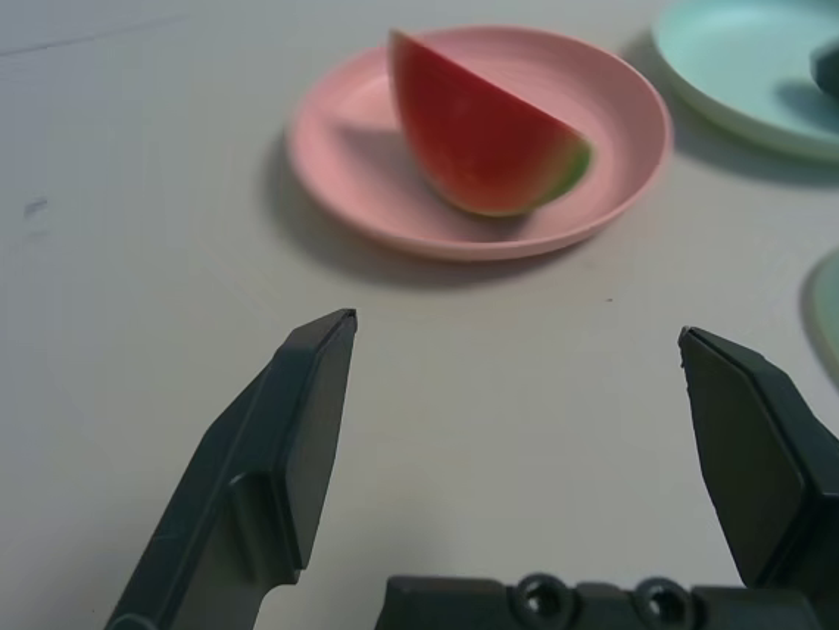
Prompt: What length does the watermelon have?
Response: 8.9 cm

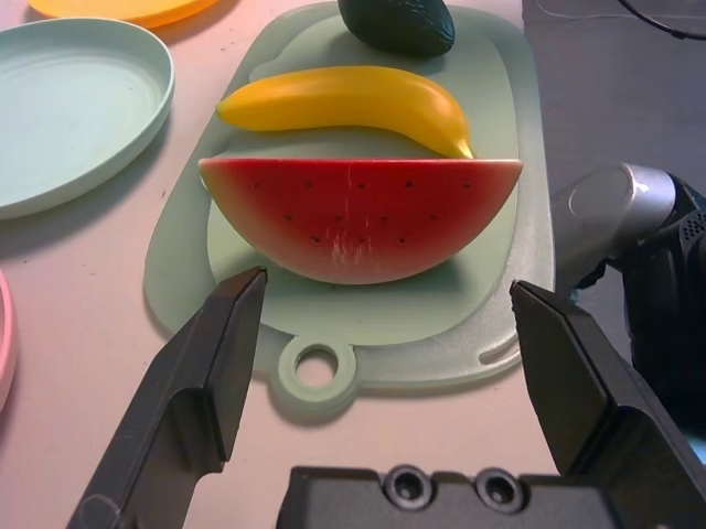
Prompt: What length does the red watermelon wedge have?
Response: 11.0 cm

